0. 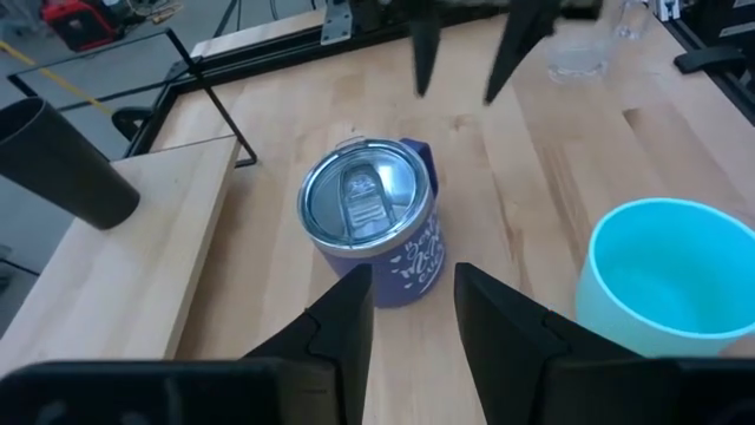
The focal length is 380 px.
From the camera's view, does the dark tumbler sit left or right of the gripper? left
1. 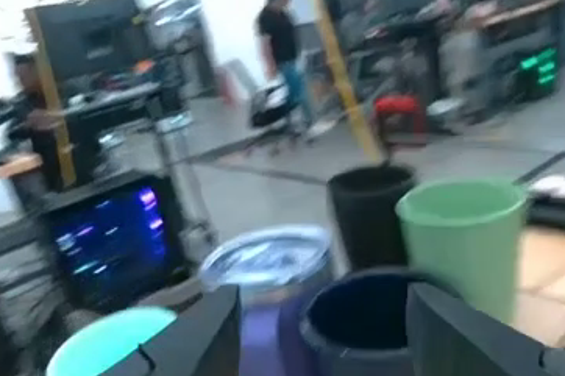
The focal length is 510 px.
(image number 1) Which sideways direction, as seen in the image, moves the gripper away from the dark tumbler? left
